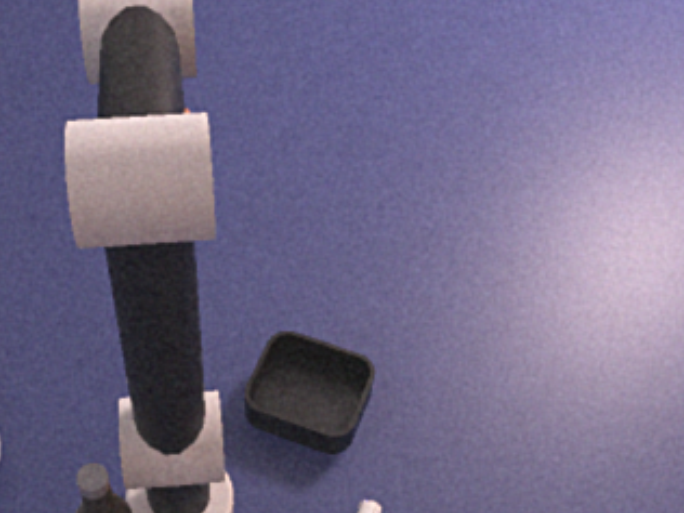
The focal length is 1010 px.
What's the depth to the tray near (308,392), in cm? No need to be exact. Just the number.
128
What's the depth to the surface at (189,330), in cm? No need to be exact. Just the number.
86
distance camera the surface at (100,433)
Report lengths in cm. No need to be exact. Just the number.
122
